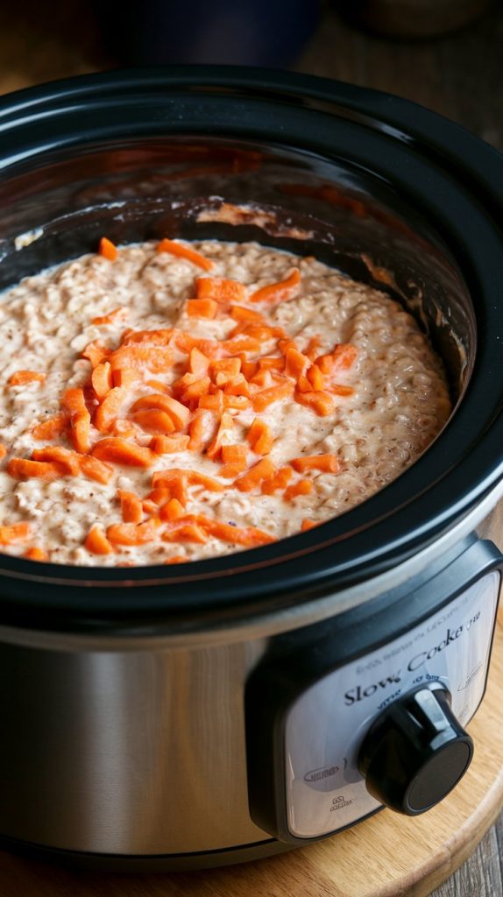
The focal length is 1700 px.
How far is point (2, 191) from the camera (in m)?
0.773
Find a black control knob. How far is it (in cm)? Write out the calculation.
Pixel: (415, 751)
Endpoints: (392, 808), (442, 686)
Size in the image = √((442 - 392)² + (808 - 686)²) = 132 px
True size ≈ 4.7 cm
Distance from the camera = focal length · true size / size in the image = 1700 · 4.7 / 132 = 60.5 cm
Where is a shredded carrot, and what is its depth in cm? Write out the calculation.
Pixel: (189, 478)
Endpoints: (153, 475), (222, 483)
Size in the image = √((222 - 153)² + (483 - 475)²) = 69 px
True size ≈ 2.8 cm
Distance from the camera = focal length · true size / size in the image = 1700 · 2.8 / 69 = 69.0 cm
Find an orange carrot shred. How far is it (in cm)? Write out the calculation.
Pixel: (123, 452)
Endpoints: (94, 446), (156, 459)
Size in the image = √((156 - 94)² + (459 - 446)²) = 63 px
True size ≈ 2.6 cm
Distance from the camera = focal length · true size / size in the image = 1700 · 2.6 / 63 = 70.2 cm
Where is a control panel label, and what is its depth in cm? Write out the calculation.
Pixel: (370, 695)
Endpoints: (286, 816), (499, 574)
Size in the image = √((499 - 286)² + (816 - 574)²) = 322 px
True size ≈ 11.6 cm
Distance from the camera = focal length · true size / size in the image = 1700 · 11.6 / 322 = 61.2 cm
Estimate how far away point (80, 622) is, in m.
0.558
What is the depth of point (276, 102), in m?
0.776
